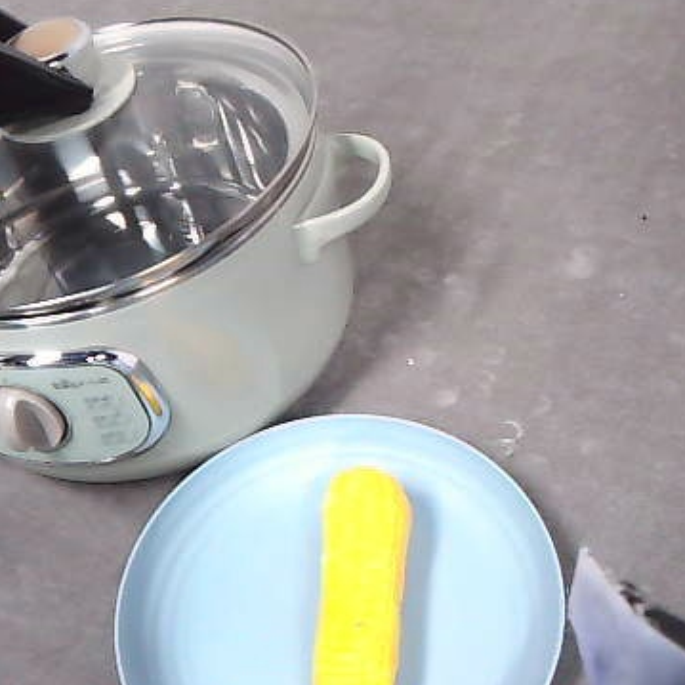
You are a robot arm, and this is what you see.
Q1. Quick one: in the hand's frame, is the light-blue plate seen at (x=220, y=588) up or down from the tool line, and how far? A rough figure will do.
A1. down: 6 inches

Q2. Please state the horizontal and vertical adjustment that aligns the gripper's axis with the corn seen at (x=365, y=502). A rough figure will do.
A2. right: 1 inch, down: 4 inches

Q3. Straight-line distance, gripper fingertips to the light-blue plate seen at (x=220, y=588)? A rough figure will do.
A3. 11 inches

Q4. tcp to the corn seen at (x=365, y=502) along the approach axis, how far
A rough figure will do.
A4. 9 inches

